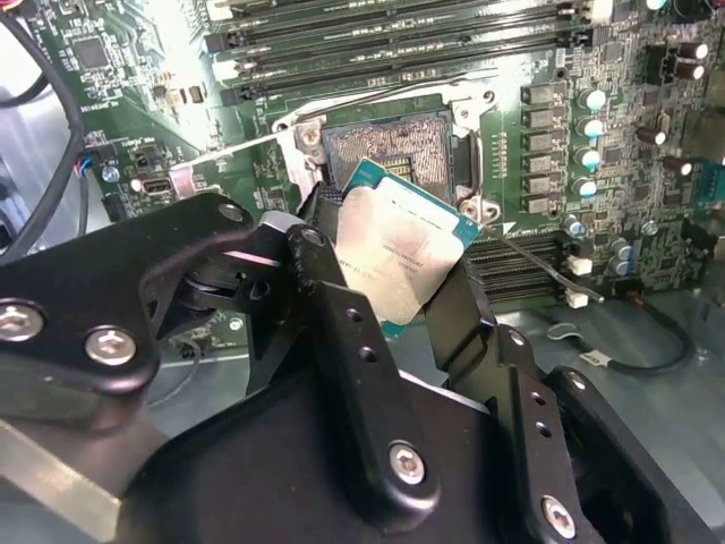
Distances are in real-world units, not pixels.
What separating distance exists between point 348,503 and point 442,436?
0.085 feet

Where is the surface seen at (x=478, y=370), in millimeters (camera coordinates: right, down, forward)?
(31, 27, 118)

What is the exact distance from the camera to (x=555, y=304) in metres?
0.253

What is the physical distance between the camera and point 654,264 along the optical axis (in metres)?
0.243

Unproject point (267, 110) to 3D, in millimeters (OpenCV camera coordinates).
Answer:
(-42, -72, 204)

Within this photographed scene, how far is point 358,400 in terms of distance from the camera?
0.070m

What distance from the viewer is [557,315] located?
0.250m

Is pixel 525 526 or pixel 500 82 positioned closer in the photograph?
pixel 525 526

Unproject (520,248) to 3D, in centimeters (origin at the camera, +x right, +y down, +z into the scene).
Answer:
(8.4, -1.0, 23.5)

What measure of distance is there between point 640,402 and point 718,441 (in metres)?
0.029

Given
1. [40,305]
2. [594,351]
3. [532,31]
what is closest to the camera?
[40,305]

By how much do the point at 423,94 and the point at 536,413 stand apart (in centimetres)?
15.2

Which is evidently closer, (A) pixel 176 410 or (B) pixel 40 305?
(B) pixel 40 305

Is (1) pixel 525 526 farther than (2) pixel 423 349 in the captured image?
No

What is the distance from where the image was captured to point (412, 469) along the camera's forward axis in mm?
64

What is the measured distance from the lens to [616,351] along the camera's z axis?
0.719 ft

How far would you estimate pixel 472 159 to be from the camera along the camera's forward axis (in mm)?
213

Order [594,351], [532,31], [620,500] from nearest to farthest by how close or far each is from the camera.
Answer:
1. [620,500]
2. [532,31]
3. [594,351]

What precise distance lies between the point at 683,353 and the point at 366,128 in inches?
7.10

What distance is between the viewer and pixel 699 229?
0.220 m

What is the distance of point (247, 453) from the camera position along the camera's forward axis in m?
0.063

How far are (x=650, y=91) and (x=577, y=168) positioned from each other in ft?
0.143
